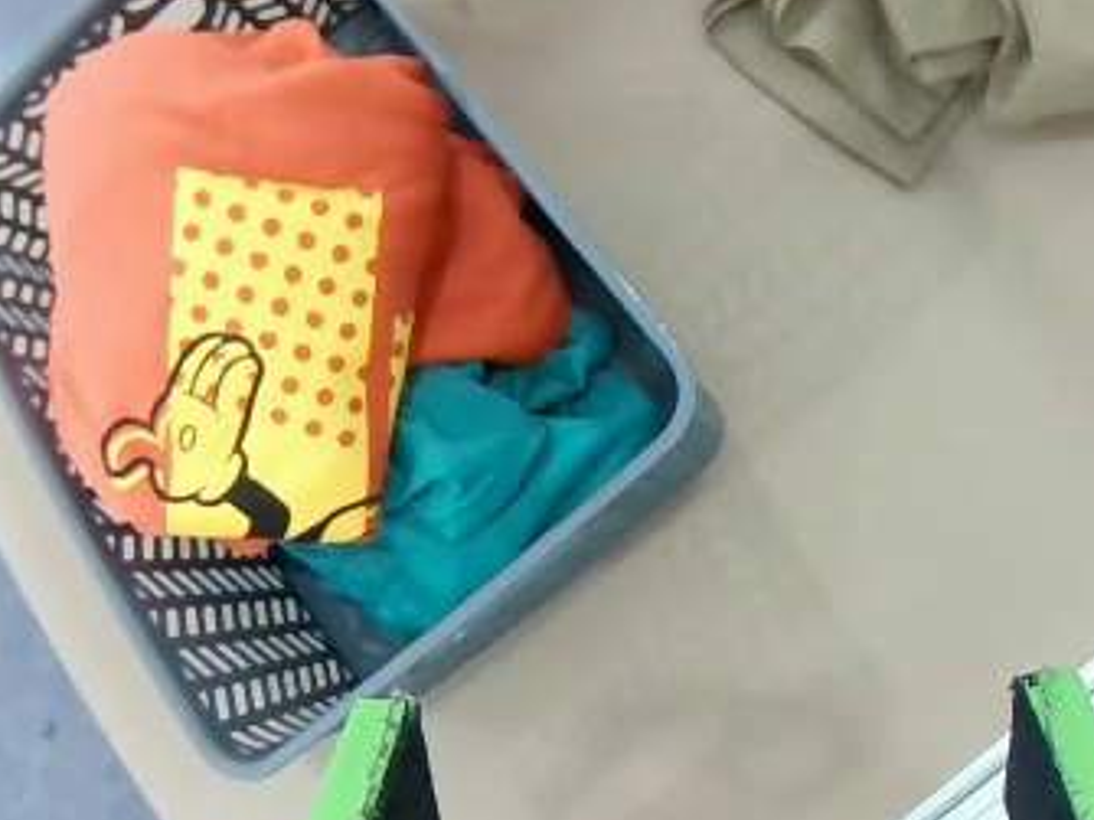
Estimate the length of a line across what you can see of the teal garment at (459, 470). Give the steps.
Actual size ≈ 15.3 cm
Opposite edges: (328, 580), (612, 344)
Size in pixels = √((612 - 328)² + (580 - 344)²) = 369 px
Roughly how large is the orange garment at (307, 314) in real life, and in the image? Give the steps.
Actual size ≈ 18.6 cm
Opposite edges: (298, 21), (315, 536)
Size in pixels = √((315 - 298)² + (536 - 21)²) = 515 px
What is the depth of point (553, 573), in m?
0.43
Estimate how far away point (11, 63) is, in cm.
169.3
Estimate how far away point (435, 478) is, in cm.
43.0
